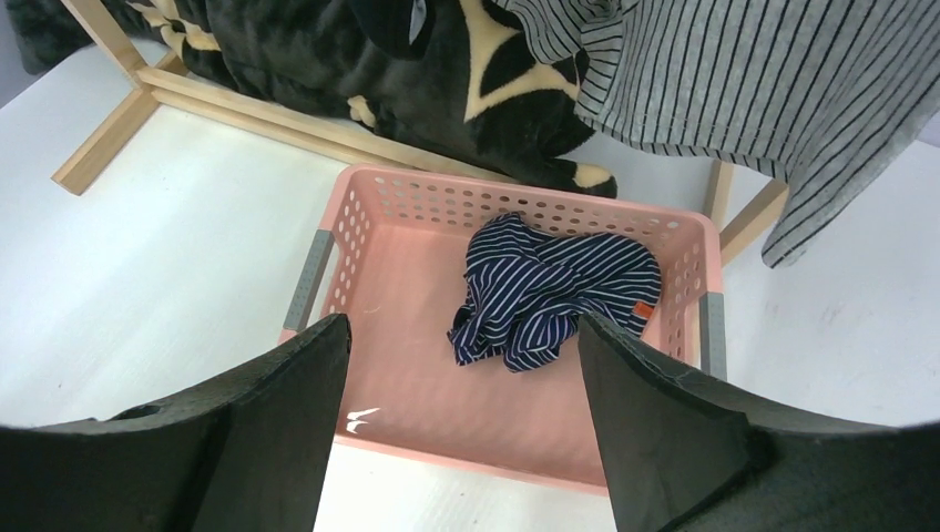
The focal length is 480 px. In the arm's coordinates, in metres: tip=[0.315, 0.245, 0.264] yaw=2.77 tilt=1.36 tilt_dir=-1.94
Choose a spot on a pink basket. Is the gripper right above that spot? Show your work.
Pink basket: at (481, 418)
Where the gripper would land: (465, 434)
Gap right in the picture: about 0.012 m
Gap up in the picture: about 0.012 m
Picture right, in the arm's axes = (cos(yaw), sin(yaw)) = (cos(2.77), sin(2.77)) = (-0.932, 0.363)
Picture up, in the arm's axes = (-sin(yaw), cos(yaw)) = (-0.363, -0.932)
Move = gap right * picture right + gap up * picture up = 0.012 * (-0.932, 0.363) + 0.012 * (-0.363, -0.932) = (-0.016, -0.007) m
Goal = tip + move = (0.315, 0.245) + (-0.016, -0.007) = (0.299, 0.238) m
Distance to move = sqrt((-0.016)^2 + (-0.007)^2) = 0.017 m
Lined up (within 0.02 m)? 0.017 < 0.02, so yes
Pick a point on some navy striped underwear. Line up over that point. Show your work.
Navy striped underwear: at (543, 277)
Where the gripper would land: (465, 434)
Gap right in the picture: about 0.056 m
Gap up in the picture: about 0.100 m
Picture right, in the arm's axes = (cos(yaw), sin(yaw)) = (cos(2.77), sin(2.77)) = (-0.932, 0.363)
Picture up, in the arm's axes = (-sin(yaw), cos(yaw)) = (-0.363, -0.932)
Move = gap right * picture right + gap up * picture up = 0.056 * (-0.932, 0.363) + 0.100 * (-0.363, -0.932) = (-0.088, -0.073) m
Goal = tip + move = (0.315, 0.245) + (-0.088, -0.073) = (0.227, 0.172) m
Distance to move = sqrt((-0.088)^2 + (-0.073)^2) = 0.114 m
Lined up before the move (within 0.02 m)? 0.114 >= 0.02, so no
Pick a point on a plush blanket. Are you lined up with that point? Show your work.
Plush blanket: at (474, 104)
Where the gripper would land: (465, 434)
Gap right in the picture: about 0.005 m
Gap up in the picture: about 0.215 m
Picture right, in the arm's axes = (cos(yaw), sin(yaw)) = (cos(2.77), sin(2.77)) = (-0.932, 0.363)
Picture up, in the arm's axes = (-sin(yaw), cos(yaw)) = (-0.363, -0.932)
Move = gap right * picture right + gap up * picture up = 0.005 * (-0.932, 0.363) + 0.215 * (-0.363, -0.932) = (-0.083, -0.199) m
Goal = tip + move = (0.315, 0.245) + (-0.083, -0.199) = (0.232, 0.046) m
Distance to move = sqrt((-0.083)^2 + (-0.199)^2) = 0.216 m
Lined up (within 0.02 m)? 0.216 >= 0.02, so no
